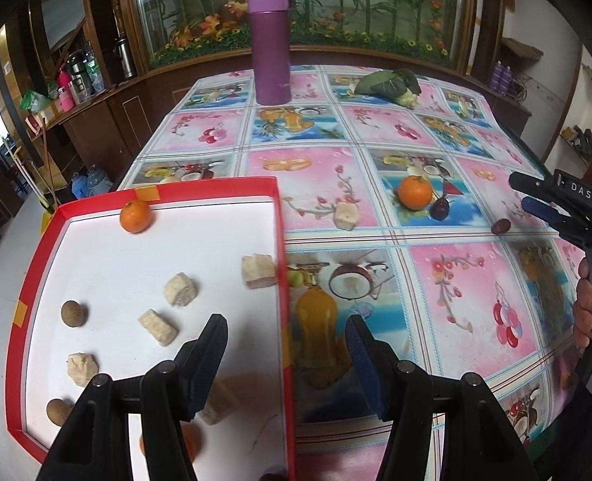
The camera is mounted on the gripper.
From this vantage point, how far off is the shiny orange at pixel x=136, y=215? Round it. About 18 cm
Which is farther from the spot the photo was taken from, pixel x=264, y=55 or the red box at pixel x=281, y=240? Pixel x=264, y=55
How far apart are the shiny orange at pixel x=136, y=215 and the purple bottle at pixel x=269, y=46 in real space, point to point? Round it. About 32 cm
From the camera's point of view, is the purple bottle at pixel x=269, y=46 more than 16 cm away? Yep
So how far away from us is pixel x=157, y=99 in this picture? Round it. About 105 cm
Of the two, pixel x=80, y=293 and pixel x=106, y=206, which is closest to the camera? Pixel x=80, y=293
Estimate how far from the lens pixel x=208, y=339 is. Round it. About 9 cm
